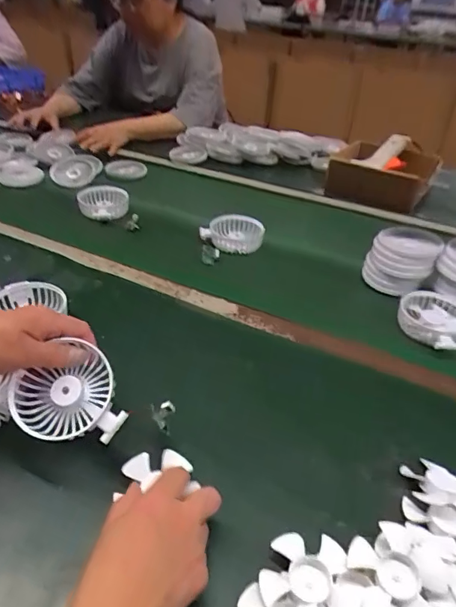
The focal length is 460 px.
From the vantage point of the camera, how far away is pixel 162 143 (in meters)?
1.216

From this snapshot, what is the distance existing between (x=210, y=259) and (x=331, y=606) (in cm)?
51.9

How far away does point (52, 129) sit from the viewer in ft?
4.198

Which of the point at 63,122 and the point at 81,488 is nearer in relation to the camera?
the point at 81,488

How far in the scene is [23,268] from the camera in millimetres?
692

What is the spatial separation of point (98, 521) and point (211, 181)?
840 mm

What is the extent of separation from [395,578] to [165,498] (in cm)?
18.7

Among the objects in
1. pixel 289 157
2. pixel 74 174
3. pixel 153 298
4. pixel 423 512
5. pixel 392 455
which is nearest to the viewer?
pixel 423 512

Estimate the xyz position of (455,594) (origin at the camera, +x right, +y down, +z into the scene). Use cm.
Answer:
(17.2, 22.0, 34.5)

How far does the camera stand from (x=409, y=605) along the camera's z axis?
1.087 feet

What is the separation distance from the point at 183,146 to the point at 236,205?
0.871ft

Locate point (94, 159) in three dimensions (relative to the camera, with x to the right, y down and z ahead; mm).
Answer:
(-320, -346, 1095)

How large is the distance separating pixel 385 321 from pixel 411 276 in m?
0.076

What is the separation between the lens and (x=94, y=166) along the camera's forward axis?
1065 millimetres

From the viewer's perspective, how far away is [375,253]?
26.70 inches

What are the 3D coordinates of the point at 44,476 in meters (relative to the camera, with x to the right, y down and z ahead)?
(-0.166, 0.157, 0.413)

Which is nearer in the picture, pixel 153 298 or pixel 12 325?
pixel 12 325

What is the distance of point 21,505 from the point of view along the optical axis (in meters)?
0.404

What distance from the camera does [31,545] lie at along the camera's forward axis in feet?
1.277

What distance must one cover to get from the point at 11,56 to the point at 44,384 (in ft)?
7.034

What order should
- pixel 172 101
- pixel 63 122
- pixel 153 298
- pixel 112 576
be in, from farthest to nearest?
1. pixel 172 101
2. pixel 63 122
3. pixel 153 298
4. pixel 112 576

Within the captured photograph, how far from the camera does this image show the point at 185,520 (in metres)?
0.335

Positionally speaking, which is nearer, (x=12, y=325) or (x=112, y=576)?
(x=112, y=576)
